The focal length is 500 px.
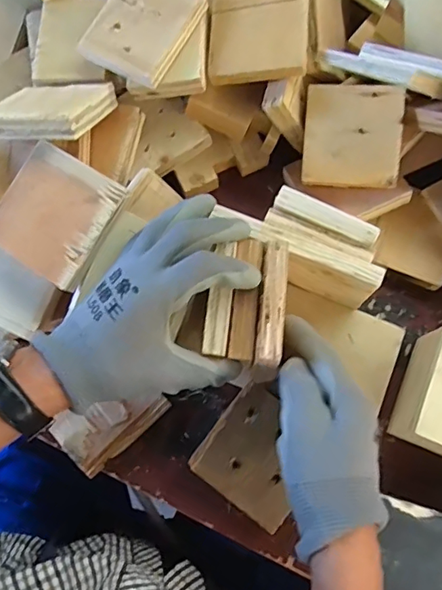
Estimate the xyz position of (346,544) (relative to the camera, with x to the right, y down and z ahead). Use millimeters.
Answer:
(76, 151, 301)

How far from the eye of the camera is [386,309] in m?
0.464

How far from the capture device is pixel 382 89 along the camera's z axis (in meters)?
0.432

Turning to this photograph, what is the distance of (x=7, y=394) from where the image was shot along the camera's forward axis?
0.315m

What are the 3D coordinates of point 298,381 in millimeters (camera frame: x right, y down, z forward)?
(55, 61, 352)

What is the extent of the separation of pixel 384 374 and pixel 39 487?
14.56 inches

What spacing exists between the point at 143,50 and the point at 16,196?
6.61 inches

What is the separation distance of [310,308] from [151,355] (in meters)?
0.166

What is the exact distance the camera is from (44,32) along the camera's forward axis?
476 mm

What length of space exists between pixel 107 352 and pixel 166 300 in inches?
2.03

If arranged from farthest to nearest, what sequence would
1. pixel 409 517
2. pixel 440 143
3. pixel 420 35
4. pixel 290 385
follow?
pixel 440 143, pixel 420 35, pixel 409 517, pixel 290 385

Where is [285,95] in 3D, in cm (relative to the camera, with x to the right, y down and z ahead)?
(5.6, -17.4, 43.5)

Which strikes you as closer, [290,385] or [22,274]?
[290,385]

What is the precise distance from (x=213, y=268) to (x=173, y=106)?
220 millimetres

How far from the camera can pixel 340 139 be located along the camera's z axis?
0.441 m

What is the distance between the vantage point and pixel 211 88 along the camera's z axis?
451 mm

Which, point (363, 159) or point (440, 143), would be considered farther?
point (440, 143)

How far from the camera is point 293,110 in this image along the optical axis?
0.445 m

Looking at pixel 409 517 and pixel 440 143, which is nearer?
pixel 409 517

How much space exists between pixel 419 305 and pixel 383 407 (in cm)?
10.2

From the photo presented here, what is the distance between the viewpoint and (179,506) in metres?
0.424

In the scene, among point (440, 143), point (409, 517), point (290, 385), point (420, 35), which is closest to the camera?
point (290, 385)

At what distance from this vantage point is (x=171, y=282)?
331mm
